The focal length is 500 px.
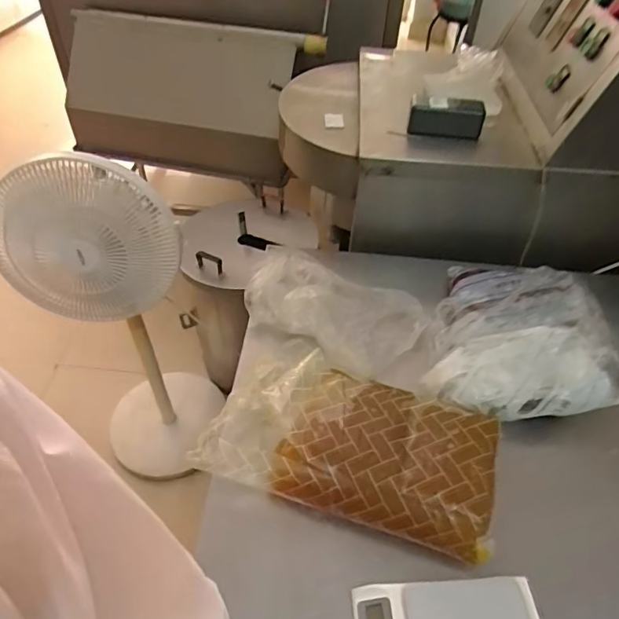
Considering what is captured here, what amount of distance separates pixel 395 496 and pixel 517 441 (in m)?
0.288

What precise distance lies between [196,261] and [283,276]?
542 millimetres

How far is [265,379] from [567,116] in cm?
63.9

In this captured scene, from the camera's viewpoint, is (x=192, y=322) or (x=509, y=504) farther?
(x=192, y=322)

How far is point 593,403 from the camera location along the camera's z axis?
65.6cm

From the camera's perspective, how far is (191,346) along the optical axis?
1.586m

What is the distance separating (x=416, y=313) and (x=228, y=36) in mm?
1242

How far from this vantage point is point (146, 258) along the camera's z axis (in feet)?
3.105

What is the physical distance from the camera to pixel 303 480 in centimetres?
57.2

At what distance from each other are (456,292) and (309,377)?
31.0 cm

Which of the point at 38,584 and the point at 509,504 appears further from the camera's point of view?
the point at 509,504

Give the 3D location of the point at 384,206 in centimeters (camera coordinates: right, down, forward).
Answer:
(13.8, -18.9, 91.0)

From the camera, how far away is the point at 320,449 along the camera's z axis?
580 millimetres

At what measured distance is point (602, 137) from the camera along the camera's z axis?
793mm

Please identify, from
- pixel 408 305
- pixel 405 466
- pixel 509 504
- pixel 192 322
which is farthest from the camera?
pixel 192 322

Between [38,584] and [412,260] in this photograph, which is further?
[412,260]

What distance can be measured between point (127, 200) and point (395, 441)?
25.94 inches

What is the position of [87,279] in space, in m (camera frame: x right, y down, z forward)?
(-0.426, -0.058, 0.952)

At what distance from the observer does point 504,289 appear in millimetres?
794

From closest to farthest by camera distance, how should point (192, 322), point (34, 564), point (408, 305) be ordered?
1. point (34, 564)
2. point (408, 305)
3. point (192, 322)

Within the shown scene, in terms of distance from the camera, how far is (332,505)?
57.5 cm

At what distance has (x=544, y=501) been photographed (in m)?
0.705

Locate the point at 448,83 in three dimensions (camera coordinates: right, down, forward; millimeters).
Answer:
(289, -468, 1028)
